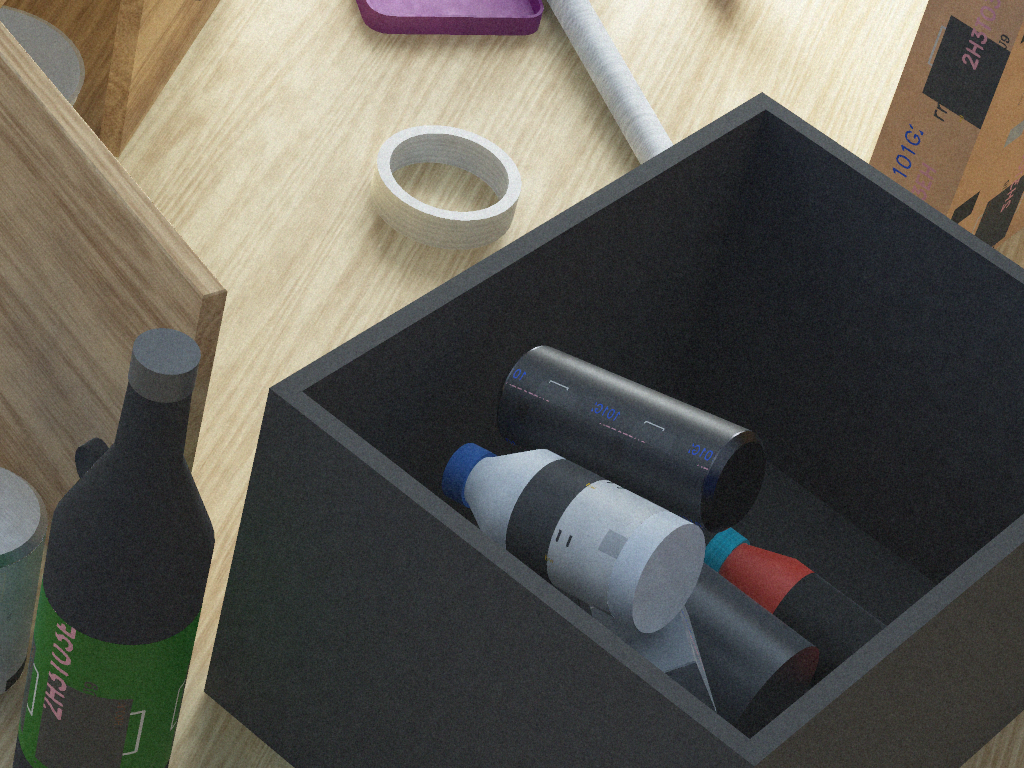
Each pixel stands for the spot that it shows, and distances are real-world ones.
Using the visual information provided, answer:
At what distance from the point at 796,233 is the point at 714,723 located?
0.446 m

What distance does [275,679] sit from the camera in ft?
5.281

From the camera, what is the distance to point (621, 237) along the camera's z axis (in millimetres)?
1707

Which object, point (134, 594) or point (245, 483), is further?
point (245, 483)

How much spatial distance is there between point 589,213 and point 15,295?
302 millimetres

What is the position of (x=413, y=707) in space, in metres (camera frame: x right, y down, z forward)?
(-0.048, 0.157, 1.544)

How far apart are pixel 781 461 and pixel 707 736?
0.476 metres

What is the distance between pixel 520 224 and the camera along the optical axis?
6.541 feet

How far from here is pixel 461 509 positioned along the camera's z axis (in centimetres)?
175.5

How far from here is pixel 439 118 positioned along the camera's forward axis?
205.6cm

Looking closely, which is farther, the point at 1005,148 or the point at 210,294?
the point at 1005,148

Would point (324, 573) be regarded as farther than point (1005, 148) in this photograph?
No

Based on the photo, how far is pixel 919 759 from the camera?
164.3 cm

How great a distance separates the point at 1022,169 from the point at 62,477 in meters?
0.691

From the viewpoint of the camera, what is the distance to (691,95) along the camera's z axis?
2132 millimetres

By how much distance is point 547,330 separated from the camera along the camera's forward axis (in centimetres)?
170.3

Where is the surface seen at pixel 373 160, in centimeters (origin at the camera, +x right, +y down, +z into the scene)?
(-8.8, -14.2, 201.0)
